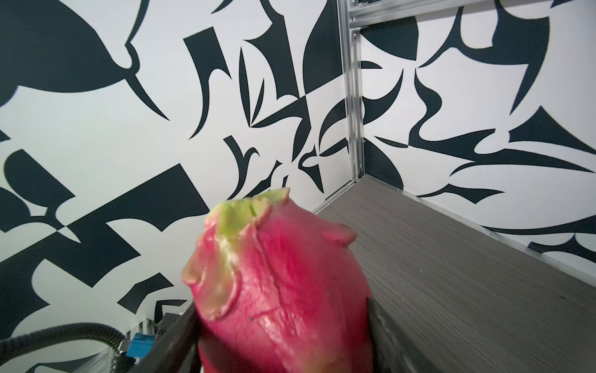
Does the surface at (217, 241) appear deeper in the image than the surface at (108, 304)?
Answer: nope
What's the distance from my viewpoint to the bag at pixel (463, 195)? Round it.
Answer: not in frame
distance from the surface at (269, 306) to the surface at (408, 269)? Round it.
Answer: 47 centimeters
